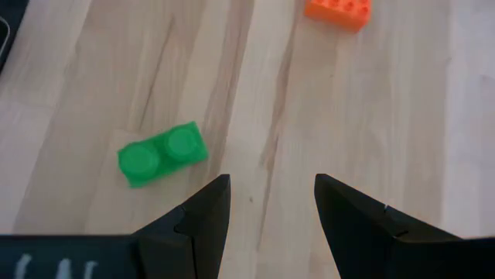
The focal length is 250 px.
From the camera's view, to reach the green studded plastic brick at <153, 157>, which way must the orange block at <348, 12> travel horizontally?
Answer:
left
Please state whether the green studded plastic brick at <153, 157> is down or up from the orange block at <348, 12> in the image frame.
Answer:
down
